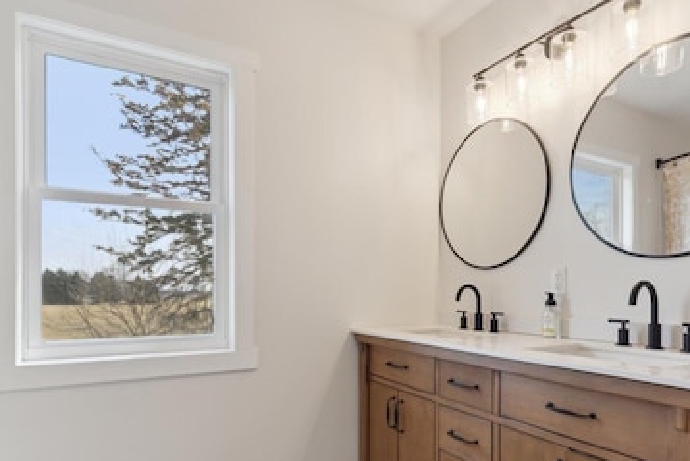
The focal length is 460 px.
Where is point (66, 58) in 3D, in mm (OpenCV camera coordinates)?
(-1129, -678, 2053)

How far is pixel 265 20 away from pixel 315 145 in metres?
0.62

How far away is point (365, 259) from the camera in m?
2.48

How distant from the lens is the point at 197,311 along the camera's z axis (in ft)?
7.08

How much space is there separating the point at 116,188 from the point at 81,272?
385mm

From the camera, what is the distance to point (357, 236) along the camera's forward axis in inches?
97.2

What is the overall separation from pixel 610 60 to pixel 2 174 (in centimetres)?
236

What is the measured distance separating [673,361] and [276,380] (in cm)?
162

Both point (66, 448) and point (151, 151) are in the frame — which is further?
point (151, 151)

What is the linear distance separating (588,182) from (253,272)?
153 cm

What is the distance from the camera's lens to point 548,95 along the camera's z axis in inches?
84.3

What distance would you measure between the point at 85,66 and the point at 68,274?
873mm

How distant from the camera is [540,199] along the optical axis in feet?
6.91

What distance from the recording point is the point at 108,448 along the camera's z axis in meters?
1.83

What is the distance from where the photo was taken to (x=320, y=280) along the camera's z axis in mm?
2343

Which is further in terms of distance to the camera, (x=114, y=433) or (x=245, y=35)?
(x=245, y=35)

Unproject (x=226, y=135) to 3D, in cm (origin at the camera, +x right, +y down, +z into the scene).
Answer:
(-55, -42, 227)

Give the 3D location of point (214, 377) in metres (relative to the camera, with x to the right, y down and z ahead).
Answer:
(-0.58, 0.68, 2.05)

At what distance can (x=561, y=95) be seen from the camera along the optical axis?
6.81 feet

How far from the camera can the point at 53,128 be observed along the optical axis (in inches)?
78.3

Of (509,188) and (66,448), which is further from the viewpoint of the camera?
(509,188)
